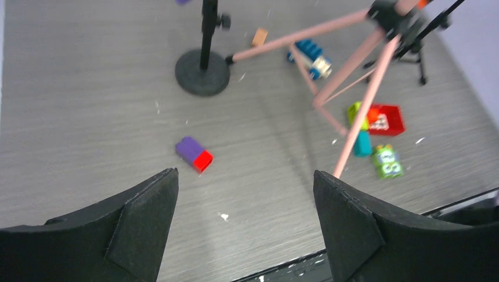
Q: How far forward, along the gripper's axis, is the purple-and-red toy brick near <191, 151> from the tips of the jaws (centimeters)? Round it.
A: 18 centimeters
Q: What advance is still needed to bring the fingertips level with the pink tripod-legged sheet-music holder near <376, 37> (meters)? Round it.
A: 0.25 meters
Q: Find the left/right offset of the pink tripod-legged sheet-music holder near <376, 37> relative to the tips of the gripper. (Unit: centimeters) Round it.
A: 18 centimeters right
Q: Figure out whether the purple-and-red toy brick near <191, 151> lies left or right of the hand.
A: Left
